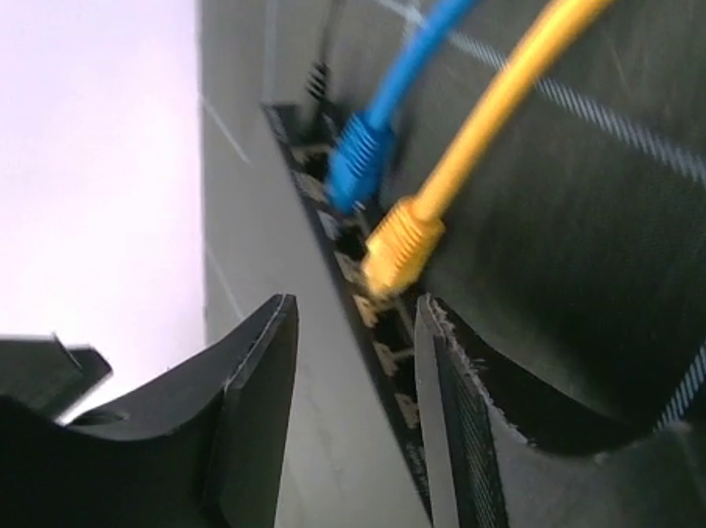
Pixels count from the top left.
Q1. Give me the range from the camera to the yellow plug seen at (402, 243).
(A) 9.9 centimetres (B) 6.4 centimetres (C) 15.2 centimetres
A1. (C) 15.2 centimetres

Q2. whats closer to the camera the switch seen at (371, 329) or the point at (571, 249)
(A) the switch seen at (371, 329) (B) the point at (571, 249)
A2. (B) the point at (571, 249)

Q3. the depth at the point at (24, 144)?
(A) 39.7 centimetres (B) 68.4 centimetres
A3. (A) 39.7 centimetres

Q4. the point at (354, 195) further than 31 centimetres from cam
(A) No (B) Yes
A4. (A) No

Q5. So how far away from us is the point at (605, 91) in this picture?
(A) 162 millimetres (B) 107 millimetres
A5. (B) 107 millimetres

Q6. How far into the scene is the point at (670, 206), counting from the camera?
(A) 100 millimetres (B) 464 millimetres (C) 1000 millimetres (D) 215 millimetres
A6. (A) 100 millimetres

